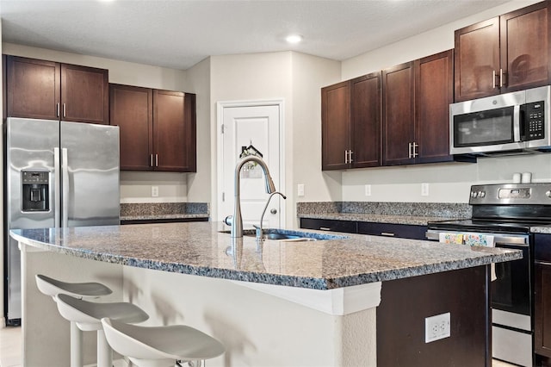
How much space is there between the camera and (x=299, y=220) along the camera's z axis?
4.57 meters

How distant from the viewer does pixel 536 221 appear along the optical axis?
9.61ft

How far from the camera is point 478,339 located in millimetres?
1596

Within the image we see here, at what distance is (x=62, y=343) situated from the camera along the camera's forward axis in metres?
2.54

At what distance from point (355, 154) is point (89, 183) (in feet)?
8.31

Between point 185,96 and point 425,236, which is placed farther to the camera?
point 185,96

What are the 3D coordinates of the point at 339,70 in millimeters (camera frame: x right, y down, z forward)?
(720, -1272, 4938)

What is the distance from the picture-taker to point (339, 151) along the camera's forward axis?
4.54m

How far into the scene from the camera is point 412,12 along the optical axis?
3596mm

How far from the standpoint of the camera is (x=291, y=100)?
4.51 meters

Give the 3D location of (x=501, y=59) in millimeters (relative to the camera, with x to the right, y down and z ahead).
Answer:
(1592, -870, 3096)

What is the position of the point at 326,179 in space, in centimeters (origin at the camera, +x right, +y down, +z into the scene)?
(56, -4, 480)

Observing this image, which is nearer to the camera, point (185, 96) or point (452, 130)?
point (452, 130)

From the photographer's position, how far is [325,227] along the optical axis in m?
4.27

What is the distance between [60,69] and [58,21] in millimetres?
528

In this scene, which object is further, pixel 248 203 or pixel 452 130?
pixel 248 203

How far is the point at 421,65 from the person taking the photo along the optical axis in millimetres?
3734

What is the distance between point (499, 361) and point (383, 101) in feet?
7.61

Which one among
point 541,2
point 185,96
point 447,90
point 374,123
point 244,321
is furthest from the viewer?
point 185,96

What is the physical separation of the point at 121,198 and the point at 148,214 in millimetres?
342

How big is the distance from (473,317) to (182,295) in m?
1.23

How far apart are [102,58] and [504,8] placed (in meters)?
3.88

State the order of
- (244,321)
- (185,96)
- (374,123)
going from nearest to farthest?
(244,321)
(374,123)
(185,96)
